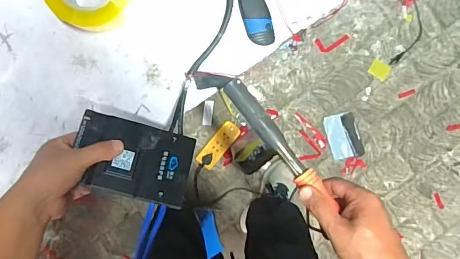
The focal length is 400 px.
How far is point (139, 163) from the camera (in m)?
0.534
